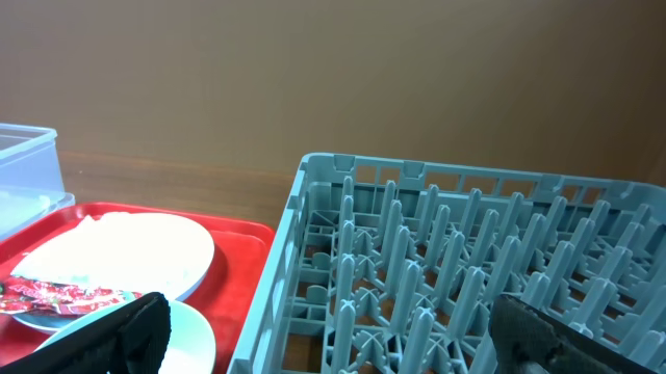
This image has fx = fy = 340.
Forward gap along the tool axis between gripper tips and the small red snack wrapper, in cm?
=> 14.8 centimeters
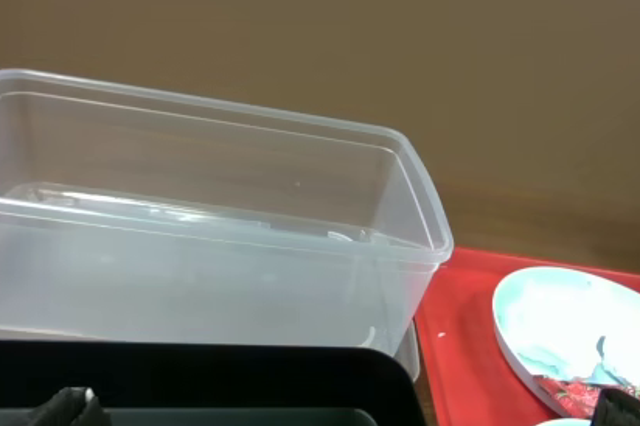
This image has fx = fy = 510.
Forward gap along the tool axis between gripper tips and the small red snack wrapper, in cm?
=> 18.3 centimeters
